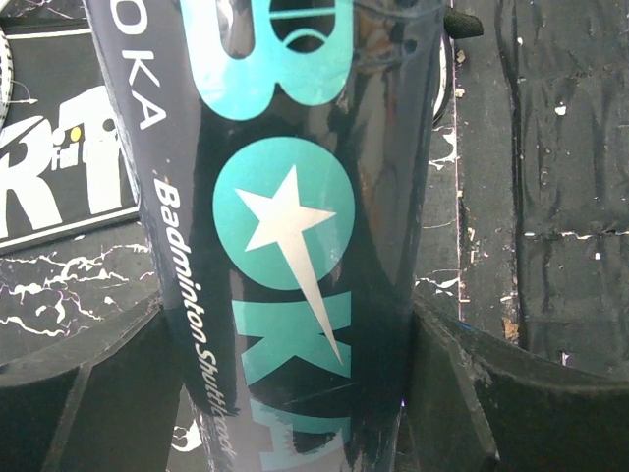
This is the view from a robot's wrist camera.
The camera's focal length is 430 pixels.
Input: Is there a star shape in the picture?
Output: Yes, there is a pale star with one long point inside a teal circle.
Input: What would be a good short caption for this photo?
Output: Gripper holding a badminton shuttlecock tube
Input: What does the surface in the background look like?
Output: It is a dark, worn surface with pale cracks and flaking marks.
Input: What is the depth value of the surface at (298,227)?
Output: Seen from the camera, the surface at (298,227) lies at a depth of 7.4 centimetres.
Input: Note to self: check how much farther the surface at (45,61) is from the camera than the surface at (394,258).
Output: The camera's distance to the surface at (45,61) is greater than its distance to the surface at (394,258) by 27.1 centimetres.
Input: Estimate the camera's range to the shuttlecock tube at (292,226).
Output: The estimated depth of the shuttlecock tube at (292,226) from the camera is 7.4 centimetres.
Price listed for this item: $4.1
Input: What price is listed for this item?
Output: $4.1
Input: How far is the surface at (146,138) from me, looking through this camera?
Output: From the look of it, the surface at (146,138) is 7.1 centimetres from the camera.
